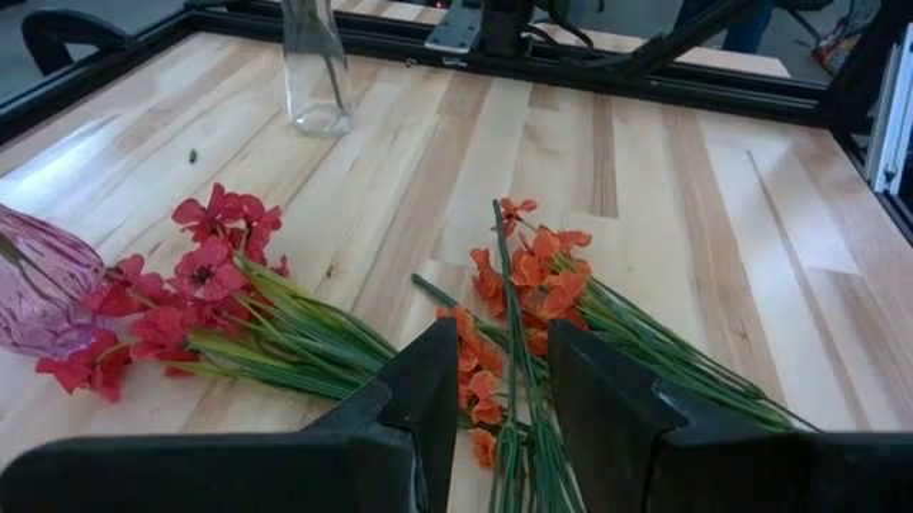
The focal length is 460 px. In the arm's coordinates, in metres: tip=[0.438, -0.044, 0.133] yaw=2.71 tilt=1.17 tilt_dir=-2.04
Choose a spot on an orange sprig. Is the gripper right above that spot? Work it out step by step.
Orange sprig: at (517, 308)
Where the gripper would land: below the image
Gap right in the image ≈ 0.031 m
Gap up in the image ≈ 0.109 m
Image right, in the arm's axes = (cos(yaw), sin(yaw)) = (cos(2.71), sin(2.71)) = (-0.908, 0.418)
Image up, in the arm's axes = (-sin(yaw), cos(yaw)) = (-0.418, -0.908)
Move = gap right × image right + gap up × image up = 0.031 × (-0.908, 0.418) + 0.109 × (-0.418, -0.908) = (-0.074, -0.086) m
Goal = tip + move = (0.438, -0.044) + (-0.074, -0.086) = (0.364, -0.130) m
Distance to move = √((-0.074)² + (-0.086)²) = 0.113 m
Lined up (within 0.02 m)? 0.113 ≥ 0.02, so no
